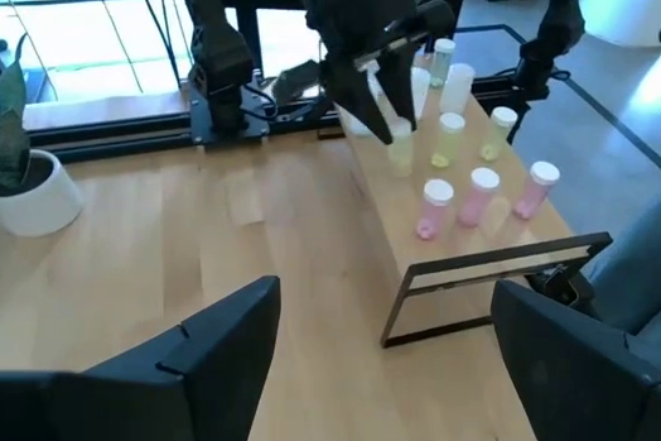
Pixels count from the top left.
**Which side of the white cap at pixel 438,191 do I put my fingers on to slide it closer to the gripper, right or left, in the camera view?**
right

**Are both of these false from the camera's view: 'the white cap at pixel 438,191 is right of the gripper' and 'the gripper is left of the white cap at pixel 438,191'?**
no

